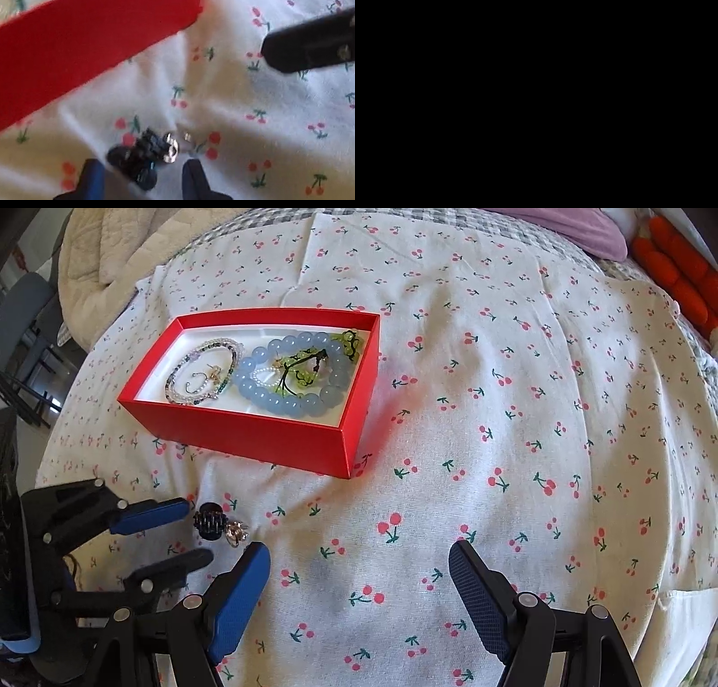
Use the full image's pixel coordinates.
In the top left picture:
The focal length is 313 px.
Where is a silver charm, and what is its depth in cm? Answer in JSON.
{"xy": [141, 156], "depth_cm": 12.9}
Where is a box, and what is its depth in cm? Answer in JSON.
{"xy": [33, 55], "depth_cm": 12.1}
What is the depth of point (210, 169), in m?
0.14
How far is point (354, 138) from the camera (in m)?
0.13
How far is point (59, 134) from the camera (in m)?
0.14
